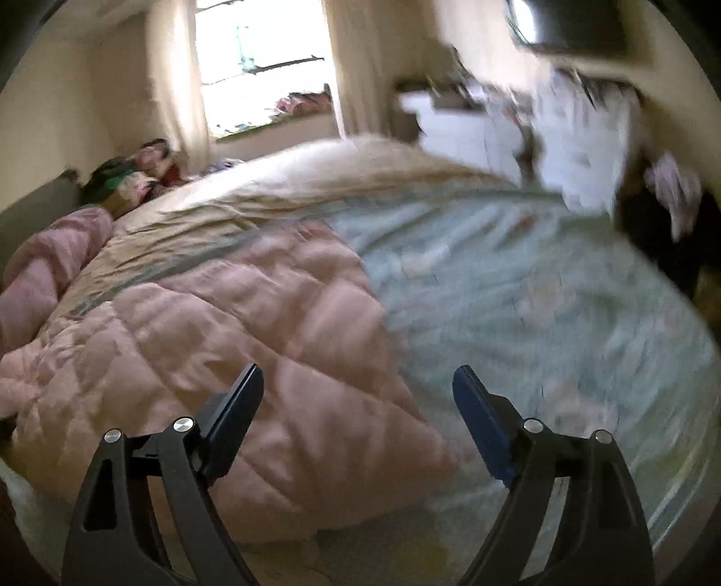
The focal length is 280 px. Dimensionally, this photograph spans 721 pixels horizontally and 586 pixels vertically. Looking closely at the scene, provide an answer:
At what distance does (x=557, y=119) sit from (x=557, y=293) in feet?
3.877

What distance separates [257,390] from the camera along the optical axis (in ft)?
0.335

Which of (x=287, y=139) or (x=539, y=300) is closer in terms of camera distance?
(x=539, y=300)

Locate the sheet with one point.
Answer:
[517, 297]

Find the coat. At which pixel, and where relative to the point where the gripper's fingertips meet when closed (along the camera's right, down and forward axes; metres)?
[235,342], offset (-0.084, -0.005, 0.042)

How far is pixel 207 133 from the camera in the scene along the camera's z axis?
6.389 feet

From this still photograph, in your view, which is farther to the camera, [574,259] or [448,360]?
[574,259]

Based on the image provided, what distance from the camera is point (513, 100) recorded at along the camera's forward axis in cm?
108.8

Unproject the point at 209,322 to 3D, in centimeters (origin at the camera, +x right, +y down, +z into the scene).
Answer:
(-11.1, 2.0, 18.5)

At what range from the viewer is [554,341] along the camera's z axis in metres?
0.211

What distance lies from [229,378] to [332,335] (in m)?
0.071

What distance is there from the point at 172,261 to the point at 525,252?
664 mm

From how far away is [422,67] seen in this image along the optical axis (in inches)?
81.61

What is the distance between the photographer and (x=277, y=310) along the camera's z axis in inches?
7.60

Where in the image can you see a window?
[253,59]

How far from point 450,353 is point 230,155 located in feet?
9.309

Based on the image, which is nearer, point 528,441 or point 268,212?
point 528,441

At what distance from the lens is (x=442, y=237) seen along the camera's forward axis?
0.389 m

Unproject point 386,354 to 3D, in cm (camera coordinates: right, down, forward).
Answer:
(1.5, 3.2, 14.9)

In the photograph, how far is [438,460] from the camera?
11.1 cm
